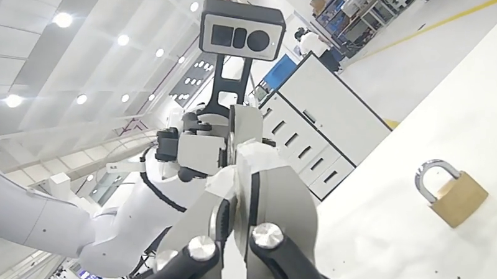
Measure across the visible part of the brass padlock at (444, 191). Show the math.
Actual size ≈ 4.2 cm
Opposite edges: (431, 207), (463, 171)
Size in pixels = √((463 − 431)² + (207 − 171)²) = 48 px
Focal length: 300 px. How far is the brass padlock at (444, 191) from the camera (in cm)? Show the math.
Depth = focal length × actual size / size in pixels = 300 × 4.2 / 48 = 26.2 cm
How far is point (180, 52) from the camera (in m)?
6.03
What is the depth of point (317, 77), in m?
2.11
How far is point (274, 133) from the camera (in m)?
2.18
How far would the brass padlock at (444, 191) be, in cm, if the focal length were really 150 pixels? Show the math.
Depth = focal length × actual size / size in pixels = 150 × 4.2 / 48 = 13.1 cm
